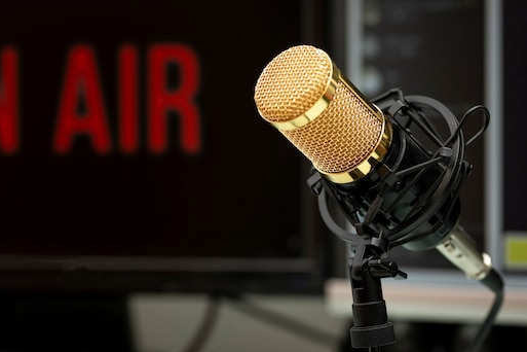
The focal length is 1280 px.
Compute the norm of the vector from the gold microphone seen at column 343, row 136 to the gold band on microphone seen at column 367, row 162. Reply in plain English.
Between the gold microphone seen at column 343, row 136 and the gold band on microphone seen at column 367, row 162, the distance is 2.5 centimeters.
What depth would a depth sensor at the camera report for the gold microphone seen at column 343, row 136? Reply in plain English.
Measured from the camera, the gold microphone seen at column 343, row 136 is 77.6 centimeters away.
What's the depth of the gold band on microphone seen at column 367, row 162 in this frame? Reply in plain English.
Relative to the camera, the gold band on microphone seen at column 367, row 162 sits at a depth of 78.8 centimeters.
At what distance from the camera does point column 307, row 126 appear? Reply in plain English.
The camera is separated from point column 307, row 126 by 76.5 centimeters.
